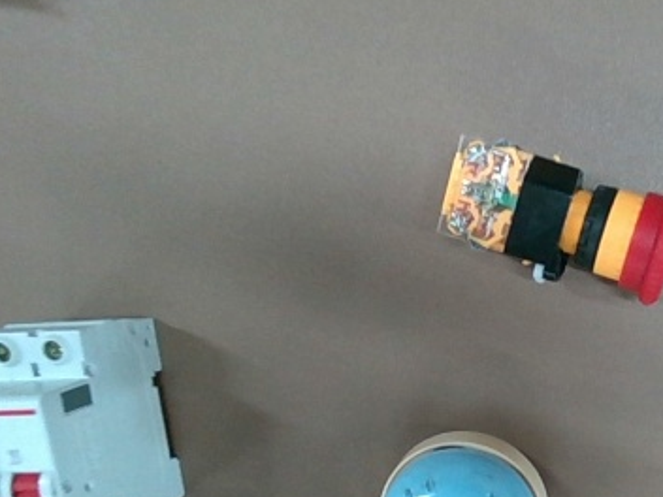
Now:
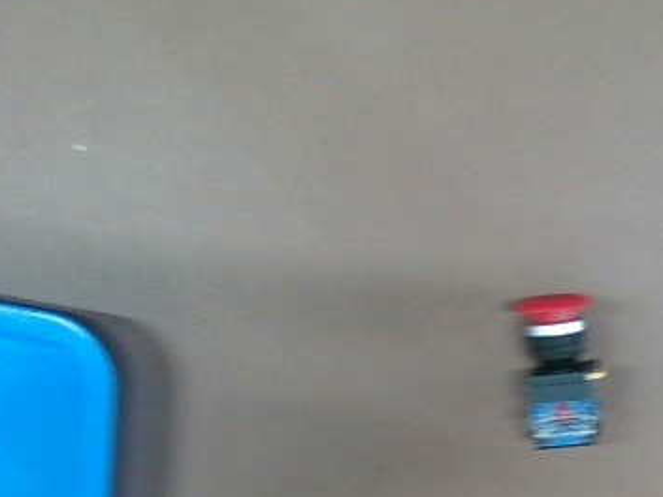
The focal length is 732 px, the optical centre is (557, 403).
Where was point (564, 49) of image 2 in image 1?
out of view
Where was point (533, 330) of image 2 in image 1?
out of view
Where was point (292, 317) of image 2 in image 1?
out of view
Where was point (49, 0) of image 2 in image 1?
out of view
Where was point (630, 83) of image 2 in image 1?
out of view
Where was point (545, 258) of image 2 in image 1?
out of view
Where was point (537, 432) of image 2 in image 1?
out of view
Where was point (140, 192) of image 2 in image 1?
out of view
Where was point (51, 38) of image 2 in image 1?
out of view
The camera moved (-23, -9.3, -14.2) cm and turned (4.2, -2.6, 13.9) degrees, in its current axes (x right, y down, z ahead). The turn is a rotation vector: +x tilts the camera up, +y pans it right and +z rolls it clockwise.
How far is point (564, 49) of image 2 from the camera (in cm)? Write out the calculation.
Same point in image 1: out of view, so can't triangulate
Depth ~ 37.1 cm
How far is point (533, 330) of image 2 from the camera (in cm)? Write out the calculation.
Same point in image 1: out of view, so can't triangulate
Depth ~ 37.1 cm
